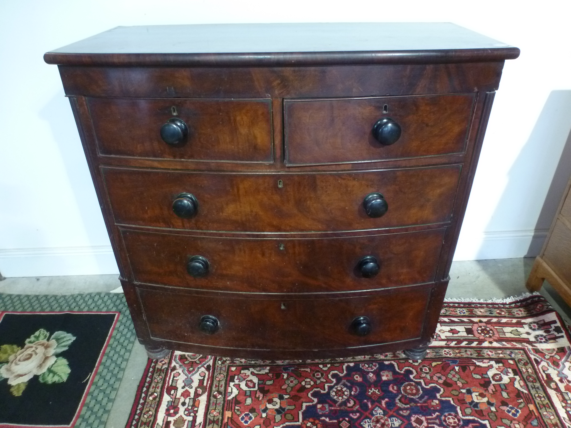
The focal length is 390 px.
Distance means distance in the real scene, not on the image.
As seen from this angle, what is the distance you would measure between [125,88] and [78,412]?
1003 millimetres

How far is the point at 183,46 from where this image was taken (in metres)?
0.85

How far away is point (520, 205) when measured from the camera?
1.69 metres

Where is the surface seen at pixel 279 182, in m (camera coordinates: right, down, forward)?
(-0.01, -0.07, 0.91)

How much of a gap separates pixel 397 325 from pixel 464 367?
34 centimetres

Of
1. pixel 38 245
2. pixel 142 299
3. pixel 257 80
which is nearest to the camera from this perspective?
pixel 257 80

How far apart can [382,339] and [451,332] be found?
0.39m

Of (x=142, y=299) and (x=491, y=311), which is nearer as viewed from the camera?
(x=142, y=299)

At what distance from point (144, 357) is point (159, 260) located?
1.64ft

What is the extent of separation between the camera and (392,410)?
1.20 metres

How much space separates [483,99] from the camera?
86cm

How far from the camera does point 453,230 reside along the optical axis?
3.38 ft

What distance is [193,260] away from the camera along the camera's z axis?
104 centimetres

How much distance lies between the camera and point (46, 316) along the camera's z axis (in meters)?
1.54

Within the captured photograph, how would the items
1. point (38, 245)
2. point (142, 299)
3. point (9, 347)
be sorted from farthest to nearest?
point (38, 245), point (9, 347), point (142, 299)

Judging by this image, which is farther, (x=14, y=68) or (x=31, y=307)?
(x=31, y=307)

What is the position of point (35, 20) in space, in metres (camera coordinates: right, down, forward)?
(-0.79, -0.61, 1.25)

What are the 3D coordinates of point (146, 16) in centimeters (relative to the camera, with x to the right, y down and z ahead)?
(-44, -63, 125)

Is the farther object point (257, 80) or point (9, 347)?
point (9, 347)

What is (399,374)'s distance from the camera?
4.26 feet

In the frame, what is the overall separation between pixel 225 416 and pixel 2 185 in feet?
4.02

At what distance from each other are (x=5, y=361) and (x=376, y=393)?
49.7 inches

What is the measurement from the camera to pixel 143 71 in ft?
2.63
